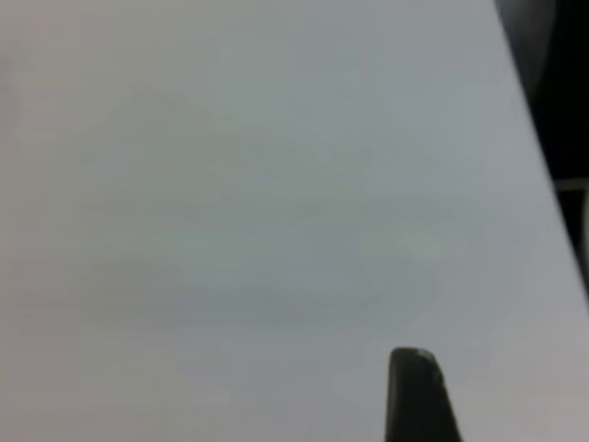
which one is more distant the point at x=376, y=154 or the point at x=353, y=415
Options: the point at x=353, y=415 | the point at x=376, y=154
the point at x=376, y=154
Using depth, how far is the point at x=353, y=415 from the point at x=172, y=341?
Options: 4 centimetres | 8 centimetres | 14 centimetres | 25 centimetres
14 centimetres
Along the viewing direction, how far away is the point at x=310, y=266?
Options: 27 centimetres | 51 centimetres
51 centimetres
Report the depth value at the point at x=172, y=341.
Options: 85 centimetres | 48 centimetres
48 centimetres
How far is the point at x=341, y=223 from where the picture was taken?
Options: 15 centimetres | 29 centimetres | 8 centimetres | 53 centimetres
53 centimetres
